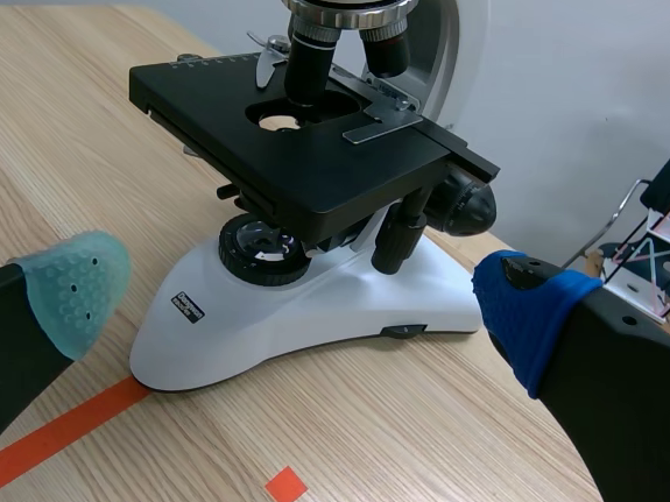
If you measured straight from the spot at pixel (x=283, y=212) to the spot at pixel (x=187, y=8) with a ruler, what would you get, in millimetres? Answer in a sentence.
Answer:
A straight line from the spot at pixel (x=283, y=212) to the spot at pixel (x=187, y=8) would be 1040 mm long.
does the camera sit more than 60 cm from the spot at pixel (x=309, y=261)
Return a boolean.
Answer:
false
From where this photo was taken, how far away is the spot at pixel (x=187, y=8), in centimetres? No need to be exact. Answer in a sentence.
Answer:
The distance from the camera to the spot at pixel (x=187, y=8) is 103 cm.
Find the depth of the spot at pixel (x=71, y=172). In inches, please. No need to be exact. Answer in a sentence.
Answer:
Measured from the camera, the spot at pixel (x=71, y=172) is 17 in away.
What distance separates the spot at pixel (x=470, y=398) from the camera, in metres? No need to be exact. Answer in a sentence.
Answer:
Along the camera's viewing axis, the spot at pixel (x=470, y=398) is 0.37 m out.
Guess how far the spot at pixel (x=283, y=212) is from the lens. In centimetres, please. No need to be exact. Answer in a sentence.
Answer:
The camera sees the spot at pixel (x=283, y=212) at a depth of 19 cm.
